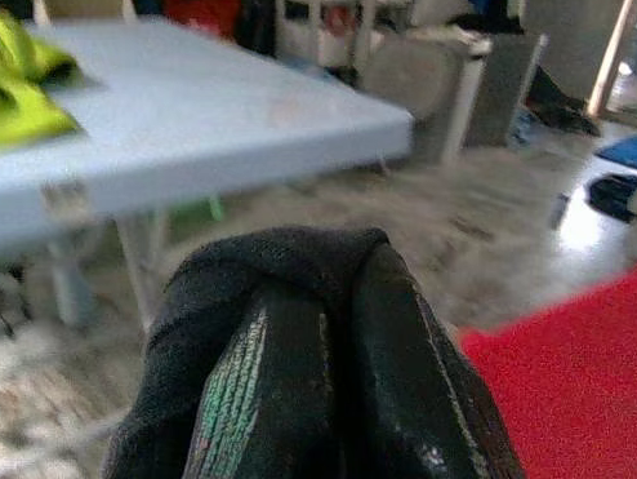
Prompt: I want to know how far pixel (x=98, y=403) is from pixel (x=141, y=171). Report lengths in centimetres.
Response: 81.5 centimetres

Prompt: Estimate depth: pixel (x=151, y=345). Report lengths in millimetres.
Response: 82 millimetres.

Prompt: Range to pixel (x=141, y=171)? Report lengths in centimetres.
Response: About 40.7 centimetres from the camera.

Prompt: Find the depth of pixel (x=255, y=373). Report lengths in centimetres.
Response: Around 6.5 centimetres.

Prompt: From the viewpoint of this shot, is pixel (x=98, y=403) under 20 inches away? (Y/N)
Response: N

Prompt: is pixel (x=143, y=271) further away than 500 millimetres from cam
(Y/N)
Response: Y

